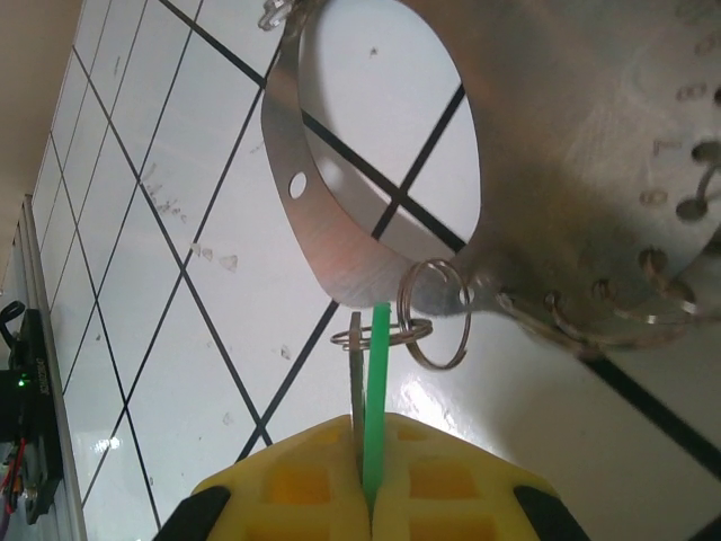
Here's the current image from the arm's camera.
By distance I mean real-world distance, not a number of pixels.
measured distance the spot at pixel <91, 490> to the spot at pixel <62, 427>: 8.8 cm.
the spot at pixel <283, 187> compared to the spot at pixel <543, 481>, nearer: The spot at pixel <543, 481>.
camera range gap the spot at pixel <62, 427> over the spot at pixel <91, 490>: 6.1 cm.
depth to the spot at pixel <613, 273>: 8.4 cm.
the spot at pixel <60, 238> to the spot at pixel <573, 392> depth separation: 32.8 cm.
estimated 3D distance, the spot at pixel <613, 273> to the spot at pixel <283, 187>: 12.1 cm.
